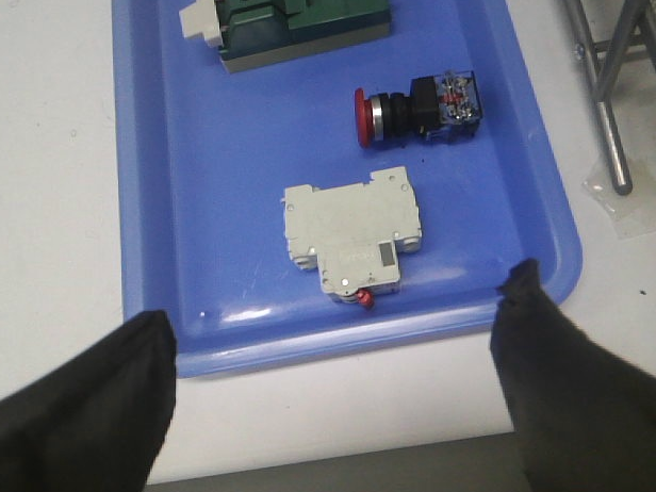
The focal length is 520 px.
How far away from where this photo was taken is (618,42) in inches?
10.92

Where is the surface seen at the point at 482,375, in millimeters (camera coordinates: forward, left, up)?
(300, -88, -73)

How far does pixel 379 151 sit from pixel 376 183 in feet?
0.164

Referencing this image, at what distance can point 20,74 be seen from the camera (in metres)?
0.399

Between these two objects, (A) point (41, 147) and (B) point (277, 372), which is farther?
(A) point (41, 147)

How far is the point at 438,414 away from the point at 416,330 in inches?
2.00

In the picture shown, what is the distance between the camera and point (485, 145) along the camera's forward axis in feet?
1.089

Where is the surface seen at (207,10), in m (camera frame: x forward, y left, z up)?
(0.338, 0.079, 0.155)

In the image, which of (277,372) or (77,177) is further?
(77,177)

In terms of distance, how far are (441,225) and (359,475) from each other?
0.152 m

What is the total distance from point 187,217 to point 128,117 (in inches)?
3.00

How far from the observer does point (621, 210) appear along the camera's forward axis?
0.316 m

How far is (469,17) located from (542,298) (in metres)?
0.297

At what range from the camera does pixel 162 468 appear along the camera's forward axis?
314mm

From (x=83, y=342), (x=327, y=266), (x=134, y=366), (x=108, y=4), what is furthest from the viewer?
(x=108, y=4)

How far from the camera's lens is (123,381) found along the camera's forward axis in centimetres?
8.7

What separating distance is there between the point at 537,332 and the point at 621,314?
244 mm

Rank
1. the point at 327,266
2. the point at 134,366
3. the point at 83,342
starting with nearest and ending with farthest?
the point at 134,366
the point at 327,266
the point at 83,342

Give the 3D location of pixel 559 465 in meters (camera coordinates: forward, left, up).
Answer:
(0.087, -0.038, -0.036)

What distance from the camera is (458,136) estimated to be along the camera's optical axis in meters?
0.333

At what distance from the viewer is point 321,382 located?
0.312m

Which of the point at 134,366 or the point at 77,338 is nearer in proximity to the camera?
the point at 134,366

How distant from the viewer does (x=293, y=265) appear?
0.330m
